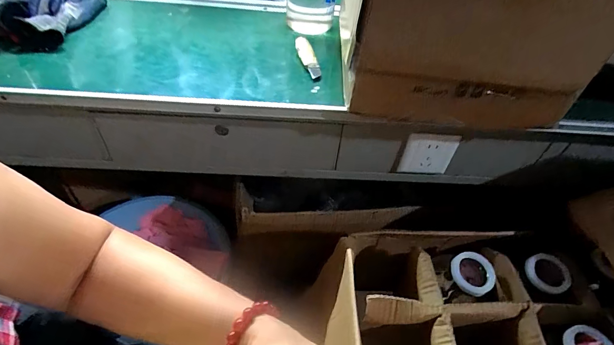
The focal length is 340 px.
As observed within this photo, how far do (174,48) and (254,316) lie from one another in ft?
1.622

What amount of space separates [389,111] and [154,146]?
0.373 meters

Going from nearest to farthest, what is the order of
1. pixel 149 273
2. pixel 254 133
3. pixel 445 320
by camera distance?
pixel 149 273
pixel 445 320
pixel 254 133

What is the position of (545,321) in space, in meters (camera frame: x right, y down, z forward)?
(0.329, 0.206, 0.473)

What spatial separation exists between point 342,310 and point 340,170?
23.0cm

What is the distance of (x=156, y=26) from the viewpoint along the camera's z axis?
0.641 meters

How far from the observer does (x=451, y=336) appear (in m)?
0.412

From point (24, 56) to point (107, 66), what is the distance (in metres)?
0.119

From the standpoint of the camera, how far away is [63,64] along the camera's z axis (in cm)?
53.0

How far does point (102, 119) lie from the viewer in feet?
1.694

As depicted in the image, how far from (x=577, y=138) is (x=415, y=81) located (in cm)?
32.1

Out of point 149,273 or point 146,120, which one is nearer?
point 149,273

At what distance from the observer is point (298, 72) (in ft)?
1.771

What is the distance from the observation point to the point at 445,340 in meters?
0.413

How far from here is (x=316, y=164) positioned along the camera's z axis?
59.2 cm

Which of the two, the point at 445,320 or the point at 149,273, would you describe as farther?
the point at 445,320

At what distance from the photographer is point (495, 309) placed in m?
0.432

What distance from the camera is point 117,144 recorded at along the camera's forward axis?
54.9cm

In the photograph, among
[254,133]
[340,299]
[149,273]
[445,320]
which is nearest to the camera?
[149,273]

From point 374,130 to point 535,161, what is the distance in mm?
304

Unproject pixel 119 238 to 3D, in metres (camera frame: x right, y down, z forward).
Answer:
(-0.184, 0.065, 0.336)

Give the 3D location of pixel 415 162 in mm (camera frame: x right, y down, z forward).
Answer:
(180, -17, 570)
